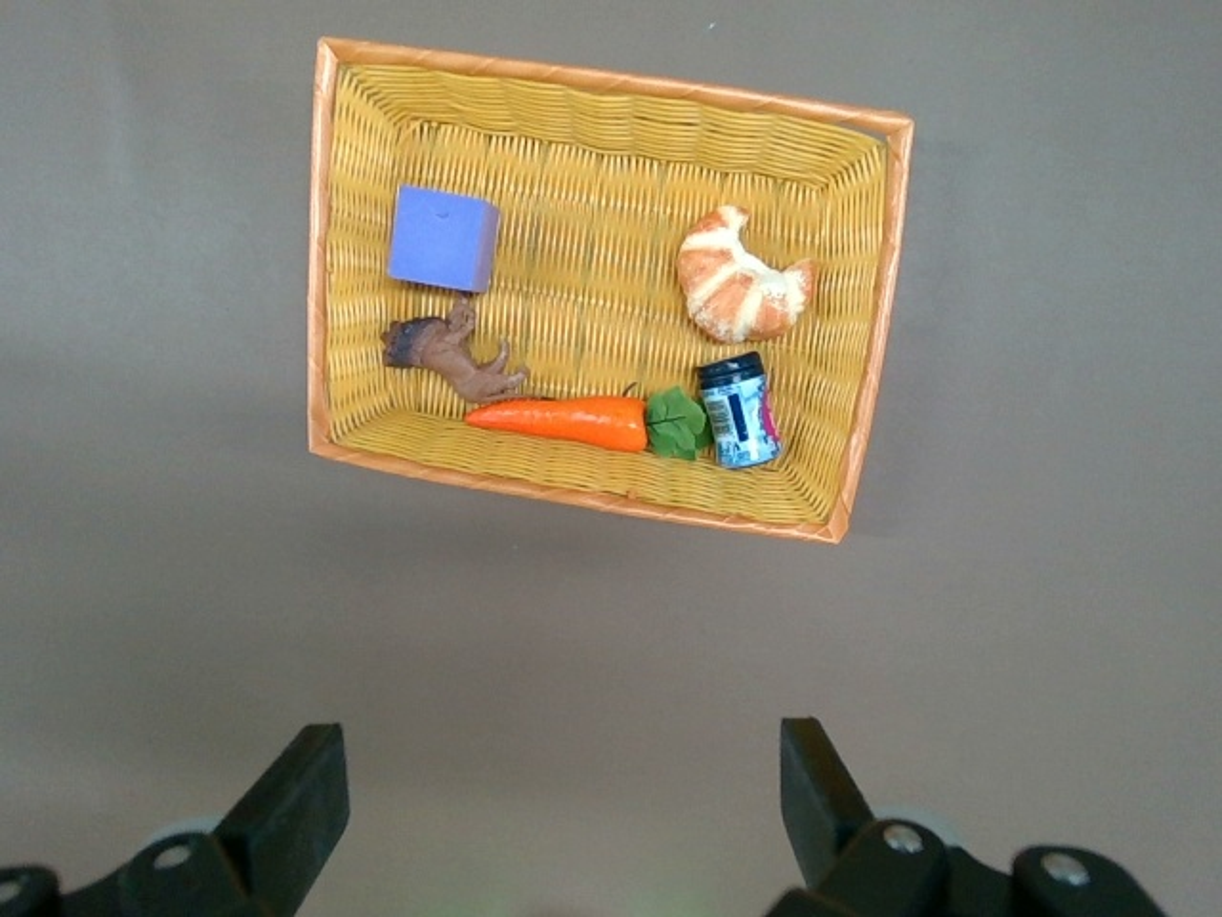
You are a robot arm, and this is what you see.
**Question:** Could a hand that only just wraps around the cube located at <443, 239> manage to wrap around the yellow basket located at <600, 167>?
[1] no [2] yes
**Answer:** [1]

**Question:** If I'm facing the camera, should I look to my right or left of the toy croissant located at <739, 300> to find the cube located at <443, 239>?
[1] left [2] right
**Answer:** [2]

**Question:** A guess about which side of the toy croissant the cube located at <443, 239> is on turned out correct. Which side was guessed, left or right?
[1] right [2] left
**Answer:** [2]

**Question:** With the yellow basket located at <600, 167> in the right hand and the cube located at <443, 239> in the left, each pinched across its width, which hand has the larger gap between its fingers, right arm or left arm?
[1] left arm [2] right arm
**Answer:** [2]

